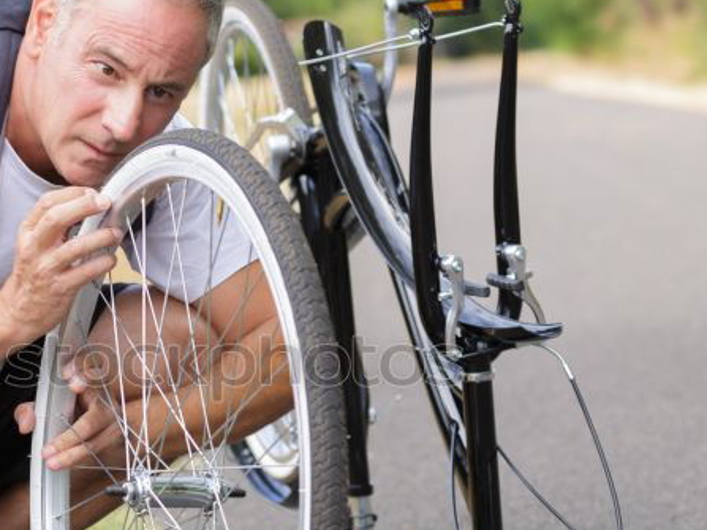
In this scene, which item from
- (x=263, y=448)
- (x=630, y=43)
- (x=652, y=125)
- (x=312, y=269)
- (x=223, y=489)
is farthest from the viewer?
(x=630, y=43)

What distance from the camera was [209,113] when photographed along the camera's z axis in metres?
4.88

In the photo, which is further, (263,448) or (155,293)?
(263,448)

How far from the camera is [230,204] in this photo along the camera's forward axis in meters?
2.79

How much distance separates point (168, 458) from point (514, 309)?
705 millimetres

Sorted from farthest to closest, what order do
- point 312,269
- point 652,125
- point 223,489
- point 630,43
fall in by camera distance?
point 630,43 > point 652,125 > point 223,489 > point 312,269

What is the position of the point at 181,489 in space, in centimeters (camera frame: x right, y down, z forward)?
(-30, 39, 311)

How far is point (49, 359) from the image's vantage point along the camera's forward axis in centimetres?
329

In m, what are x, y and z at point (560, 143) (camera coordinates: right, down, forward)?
(2.24, -1.31, 19.99)

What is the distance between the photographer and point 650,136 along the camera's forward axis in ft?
66.0

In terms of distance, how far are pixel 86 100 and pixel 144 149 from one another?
148 mm

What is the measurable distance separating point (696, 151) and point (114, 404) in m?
14.5

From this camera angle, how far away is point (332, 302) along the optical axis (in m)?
3.81

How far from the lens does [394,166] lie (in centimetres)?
366

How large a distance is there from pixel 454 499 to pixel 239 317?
0.52 m

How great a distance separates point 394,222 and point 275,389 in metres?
0.40

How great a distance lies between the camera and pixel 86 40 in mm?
2991

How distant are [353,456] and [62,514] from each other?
29.9 inches

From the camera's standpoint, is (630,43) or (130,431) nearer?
(130,431)

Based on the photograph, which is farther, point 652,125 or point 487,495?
point 652,125

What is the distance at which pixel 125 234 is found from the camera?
10.6 ft

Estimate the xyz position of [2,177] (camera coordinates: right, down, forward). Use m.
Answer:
(-0.61, -0.15, 3.13)

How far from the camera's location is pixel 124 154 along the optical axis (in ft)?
10.2
